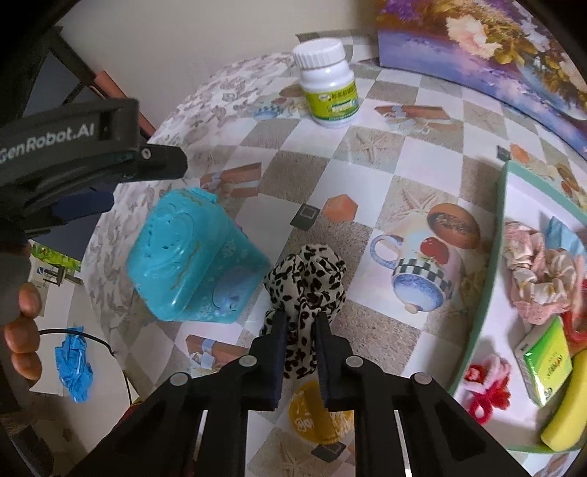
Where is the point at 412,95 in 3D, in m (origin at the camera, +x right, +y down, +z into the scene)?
(0.155, -0.219, 0.215)

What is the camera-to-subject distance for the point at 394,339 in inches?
5.82

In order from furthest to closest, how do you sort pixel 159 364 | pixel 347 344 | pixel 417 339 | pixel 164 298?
1. pixel 159 364
2. pixel 417 339
3. pixel 164 298
4. pixel 347 344

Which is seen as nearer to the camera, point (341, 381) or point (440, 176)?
point (341, 381)

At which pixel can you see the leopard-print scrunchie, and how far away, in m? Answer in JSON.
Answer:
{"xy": [306, 283], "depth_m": 0.140}

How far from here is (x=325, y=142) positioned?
227 millimetres

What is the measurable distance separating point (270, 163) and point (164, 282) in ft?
0.587

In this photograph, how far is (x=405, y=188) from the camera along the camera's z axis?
0.181m

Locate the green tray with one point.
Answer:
[495, 257]

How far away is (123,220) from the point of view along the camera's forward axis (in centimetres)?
32.7

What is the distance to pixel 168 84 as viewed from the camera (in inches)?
24.88

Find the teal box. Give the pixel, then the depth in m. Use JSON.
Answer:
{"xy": [191, 257], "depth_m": 0.117}

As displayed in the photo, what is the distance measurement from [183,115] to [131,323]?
0.447 meters

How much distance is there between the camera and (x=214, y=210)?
0.411ft

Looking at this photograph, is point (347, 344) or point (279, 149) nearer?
point (347, 344)

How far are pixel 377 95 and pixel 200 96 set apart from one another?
423mm

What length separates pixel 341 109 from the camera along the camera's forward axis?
0.199m

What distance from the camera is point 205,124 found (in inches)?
13.03

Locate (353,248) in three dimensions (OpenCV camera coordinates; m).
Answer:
(0.046, -0.008, 0.180)

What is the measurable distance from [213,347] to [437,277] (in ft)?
0.666
